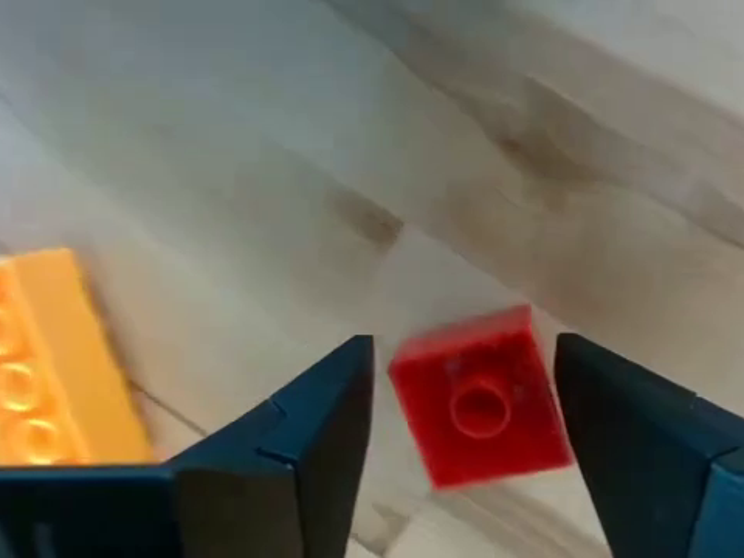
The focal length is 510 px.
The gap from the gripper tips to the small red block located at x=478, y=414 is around 1.1 cm.
